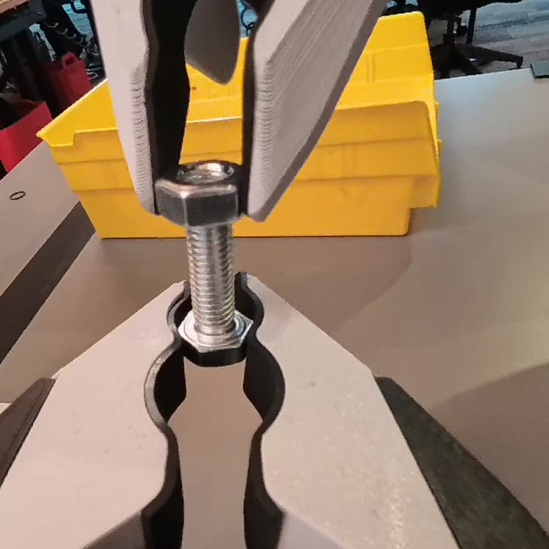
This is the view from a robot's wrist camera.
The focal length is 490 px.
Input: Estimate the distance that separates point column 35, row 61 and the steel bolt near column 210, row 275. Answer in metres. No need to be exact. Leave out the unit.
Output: 3.53
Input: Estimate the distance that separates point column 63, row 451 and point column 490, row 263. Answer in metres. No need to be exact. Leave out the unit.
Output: 0.33
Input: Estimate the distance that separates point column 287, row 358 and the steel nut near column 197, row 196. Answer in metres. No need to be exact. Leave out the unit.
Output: 0.04
